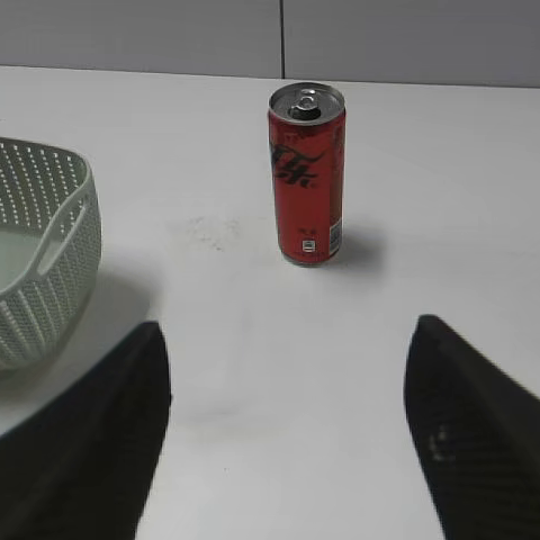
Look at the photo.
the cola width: 5.2 cm.
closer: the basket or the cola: The basket.
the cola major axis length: 14.5 cm.
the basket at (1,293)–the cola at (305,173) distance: 20.1 cm.
